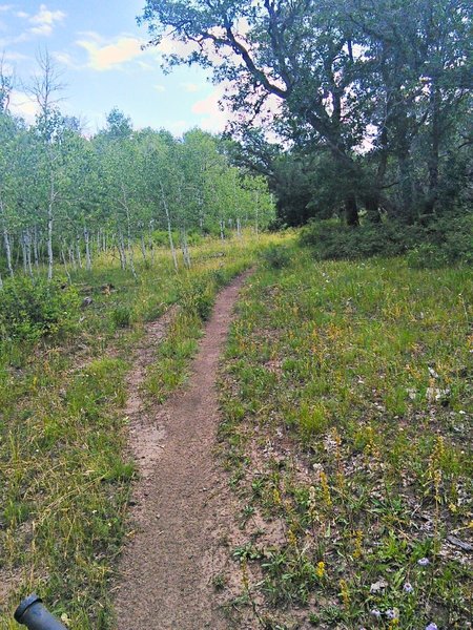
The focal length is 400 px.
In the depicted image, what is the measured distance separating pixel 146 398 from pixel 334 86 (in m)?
16.7

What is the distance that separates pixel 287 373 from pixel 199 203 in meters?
20.0

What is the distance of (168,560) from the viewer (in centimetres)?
411

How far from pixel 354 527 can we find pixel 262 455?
171cm

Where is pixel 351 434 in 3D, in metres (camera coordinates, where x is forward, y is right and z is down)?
(5.39, 1.53, 1.59)

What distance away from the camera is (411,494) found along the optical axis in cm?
429

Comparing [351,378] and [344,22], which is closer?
[351,378]

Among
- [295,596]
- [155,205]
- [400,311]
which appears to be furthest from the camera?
[155,205]

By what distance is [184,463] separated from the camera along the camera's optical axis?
223 inches

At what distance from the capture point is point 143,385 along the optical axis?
7961 millimetres

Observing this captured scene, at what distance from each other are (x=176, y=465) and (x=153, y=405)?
1812 mm

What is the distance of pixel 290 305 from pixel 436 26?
11.3 metres

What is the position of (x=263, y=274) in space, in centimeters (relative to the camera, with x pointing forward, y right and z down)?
(1706, 113, -171)

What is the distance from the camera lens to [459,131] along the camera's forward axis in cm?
1759

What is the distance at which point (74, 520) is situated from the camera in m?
4.54

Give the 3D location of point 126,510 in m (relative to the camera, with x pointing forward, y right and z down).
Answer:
(4.80, -1.30, 2.33)

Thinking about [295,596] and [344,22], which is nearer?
[295,596]

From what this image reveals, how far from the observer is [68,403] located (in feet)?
23.2

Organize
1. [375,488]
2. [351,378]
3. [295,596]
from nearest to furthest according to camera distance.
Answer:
1. [295,596]
2. [375,488]
3. [351,378]

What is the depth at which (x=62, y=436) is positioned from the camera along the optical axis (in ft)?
20.5

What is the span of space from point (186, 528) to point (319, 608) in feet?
5.59

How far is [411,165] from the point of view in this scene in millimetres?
17484

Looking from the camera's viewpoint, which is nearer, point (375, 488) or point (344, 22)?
point (375, 488)
